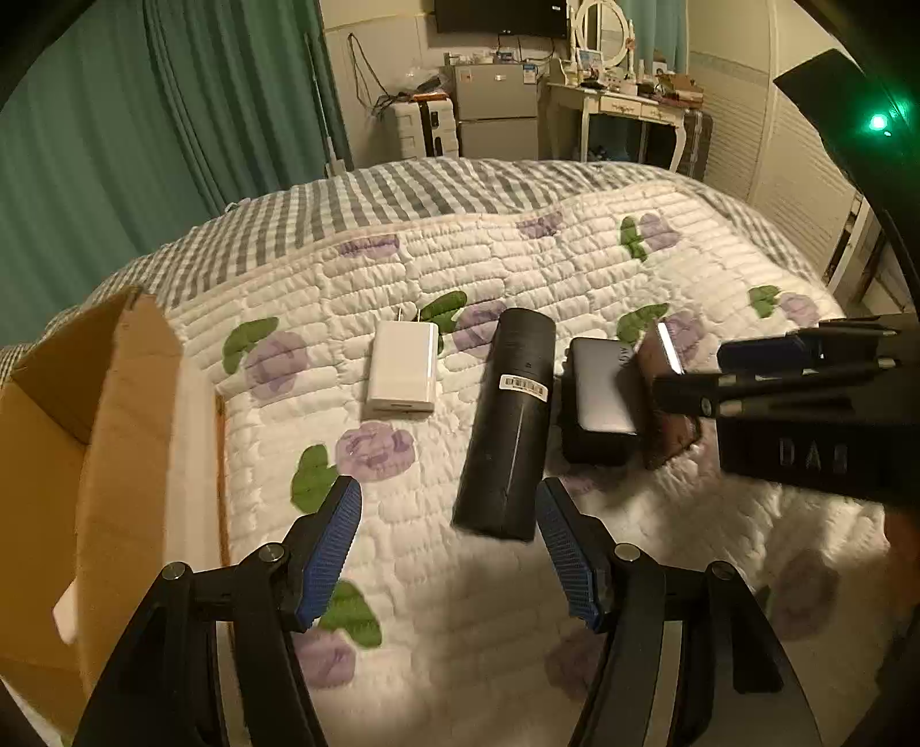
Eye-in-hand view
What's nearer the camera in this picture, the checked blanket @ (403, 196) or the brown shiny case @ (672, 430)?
It's the brown shiny case.
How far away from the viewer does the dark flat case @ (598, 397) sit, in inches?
Close to 6.7 in.
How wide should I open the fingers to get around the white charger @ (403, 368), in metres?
About 0.038 m.
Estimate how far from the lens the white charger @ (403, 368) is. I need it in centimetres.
Roughly 20.2 cm from the viewpoint.
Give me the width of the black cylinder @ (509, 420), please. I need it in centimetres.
That'd be about 4.2 cm.
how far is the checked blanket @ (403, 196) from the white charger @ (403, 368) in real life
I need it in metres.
Somewhere around 0.190 m.
